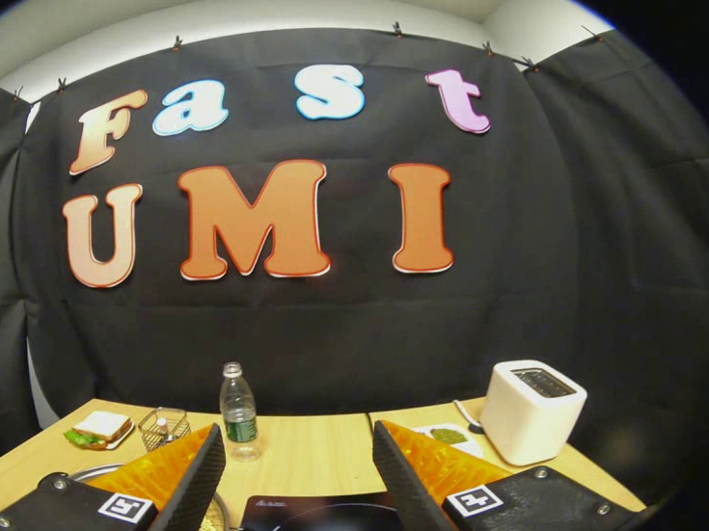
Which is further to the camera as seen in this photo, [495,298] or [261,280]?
[495,298]

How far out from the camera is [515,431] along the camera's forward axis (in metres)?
0.395

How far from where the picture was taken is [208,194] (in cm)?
65.2

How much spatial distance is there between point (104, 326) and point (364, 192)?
0.776m

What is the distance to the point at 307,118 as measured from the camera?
0.693 m

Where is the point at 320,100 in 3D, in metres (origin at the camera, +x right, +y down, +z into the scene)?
(-0.062, -0.491, 0.699)

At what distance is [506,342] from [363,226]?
53.2cm

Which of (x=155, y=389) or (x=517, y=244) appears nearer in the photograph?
(x=155, y=389)

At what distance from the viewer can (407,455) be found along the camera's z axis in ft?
0.345

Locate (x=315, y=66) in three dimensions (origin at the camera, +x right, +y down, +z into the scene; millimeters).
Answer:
(-68, -648, 701)

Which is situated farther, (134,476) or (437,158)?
(437,158)

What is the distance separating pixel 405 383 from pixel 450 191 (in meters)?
0.555

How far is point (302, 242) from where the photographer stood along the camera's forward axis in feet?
2.250

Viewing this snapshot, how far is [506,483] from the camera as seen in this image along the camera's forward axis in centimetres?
6.6

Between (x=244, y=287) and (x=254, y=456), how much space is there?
415 mm

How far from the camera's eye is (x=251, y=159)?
0.671 metres

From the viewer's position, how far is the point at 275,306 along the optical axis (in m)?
0.676

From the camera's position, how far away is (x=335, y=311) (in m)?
0.696

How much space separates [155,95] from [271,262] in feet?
2.209

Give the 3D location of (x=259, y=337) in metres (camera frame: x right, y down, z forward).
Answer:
(-0.215, 0.189, 0.669)

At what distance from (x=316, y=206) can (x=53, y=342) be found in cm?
86.3
